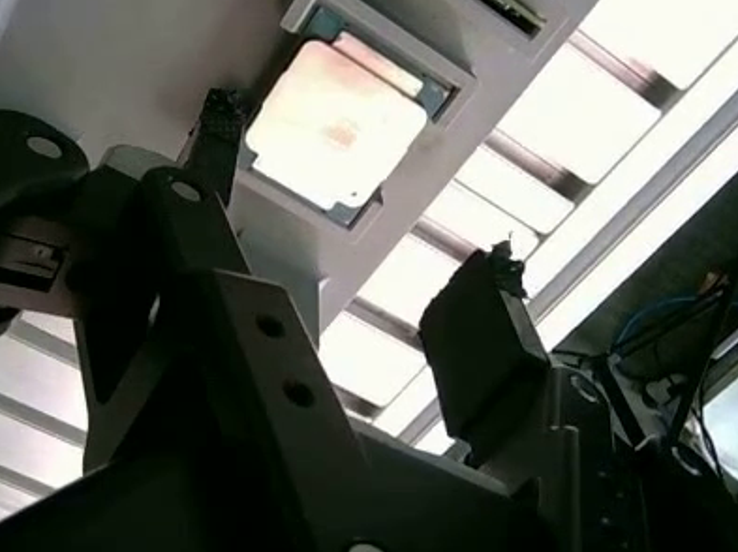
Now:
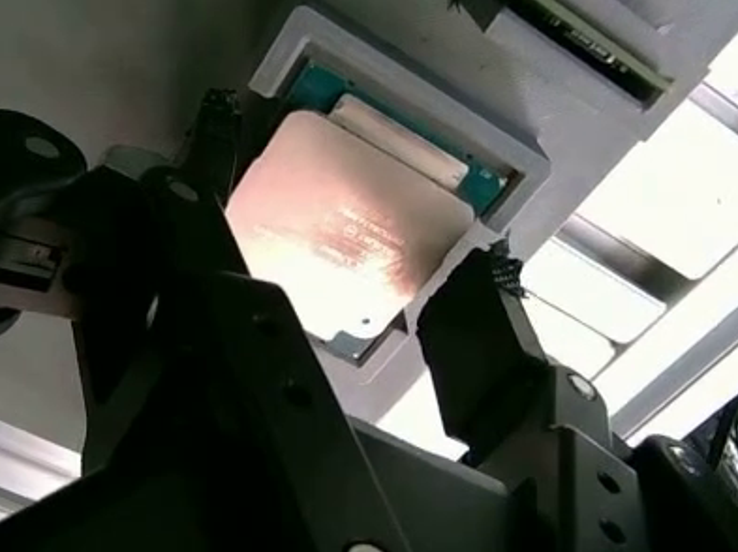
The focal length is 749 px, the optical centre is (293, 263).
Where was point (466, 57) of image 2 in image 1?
[422, 9]
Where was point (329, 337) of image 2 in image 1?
[328, 207]
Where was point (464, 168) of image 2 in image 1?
[420, 83]
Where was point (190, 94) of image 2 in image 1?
[238, 34]
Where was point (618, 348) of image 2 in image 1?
[541, 237]
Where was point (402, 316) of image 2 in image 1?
[379, 190]
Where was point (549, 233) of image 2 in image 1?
[479, 141]
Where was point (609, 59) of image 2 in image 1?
[506, 7]
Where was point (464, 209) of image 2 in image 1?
[421, 113]
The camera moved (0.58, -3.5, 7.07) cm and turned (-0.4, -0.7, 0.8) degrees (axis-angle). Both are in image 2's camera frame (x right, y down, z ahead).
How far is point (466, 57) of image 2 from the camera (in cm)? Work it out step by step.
Same point in image 1: (422, 9)
Lens distortion: small
With the camera's turn undone = (422, 9) rotated by (0.4, 0.7, -0.8) degrees = (428, 1)
Disparity in y = 1 - 57 = -56 px
Pixels from centre = 1 - 263 = -262 px
Depth = (focal length * move down - pixels from centre * move ahead) / disparity = (749 * (-3.5) - (-262) * 7.07) / (-56) = (-2621.5 - (-1852.34)) / (-56) = -769.16 / (-56) = 13.7 cm
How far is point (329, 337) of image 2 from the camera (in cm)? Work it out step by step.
Same point in image 1: (328, 207)
Lens distortion: small
With the camera's turn undone = (328, 207) rotated by (0.4, 0.7, -0.8) degrees = (336, 201)
Disparity in y = 201 - 337 = -136 px
Pixels from centre = 201 - 263 = -62 px
Depth = (focal length * move down - pixels from centre * move ahead) / disparity = (749 * (-3.5) - (-62) * 7.07) / (-136) = (-2621.5 - (-438.34)) / (-136) = -2183.16 / (-136) = 16.1 cm
